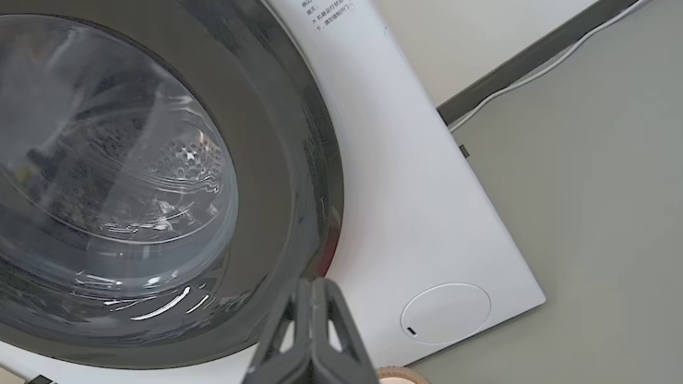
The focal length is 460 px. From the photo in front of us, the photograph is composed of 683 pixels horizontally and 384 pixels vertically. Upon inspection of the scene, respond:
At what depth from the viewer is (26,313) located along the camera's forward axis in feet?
1.52

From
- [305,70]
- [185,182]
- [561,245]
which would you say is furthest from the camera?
[561,245]

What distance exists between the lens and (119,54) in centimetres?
34.5

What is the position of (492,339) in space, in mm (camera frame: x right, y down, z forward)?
(190, 187, 573)

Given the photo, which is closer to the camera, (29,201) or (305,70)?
(305,70)

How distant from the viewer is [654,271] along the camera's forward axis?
522 millimetres

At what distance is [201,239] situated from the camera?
447mm

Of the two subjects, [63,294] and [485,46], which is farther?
[485,46]

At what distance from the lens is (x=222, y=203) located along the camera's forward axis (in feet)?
1.37

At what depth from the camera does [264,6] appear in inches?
11.50

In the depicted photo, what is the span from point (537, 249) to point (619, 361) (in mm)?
179

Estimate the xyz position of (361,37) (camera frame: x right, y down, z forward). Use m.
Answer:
(0.015, -0.115, 0.346)

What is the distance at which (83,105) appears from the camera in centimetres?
38.2

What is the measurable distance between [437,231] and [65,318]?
41.9 cm

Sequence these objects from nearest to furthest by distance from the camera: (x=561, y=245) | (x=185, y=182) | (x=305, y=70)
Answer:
(x=305, y=70) → (x=185, y=182) → (x=561, y=245)

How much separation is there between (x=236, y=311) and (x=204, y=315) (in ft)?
0.12

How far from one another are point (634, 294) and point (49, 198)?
640mm

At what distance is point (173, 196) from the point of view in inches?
17.52

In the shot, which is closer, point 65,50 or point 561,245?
point 65,50

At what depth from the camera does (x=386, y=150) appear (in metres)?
0.40

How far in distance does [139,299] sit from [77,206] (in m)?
0.12

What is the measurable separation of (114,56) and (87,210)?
0.611ft

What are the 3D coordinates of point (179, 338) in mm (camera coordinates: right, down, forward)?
(-180, 165, 483)
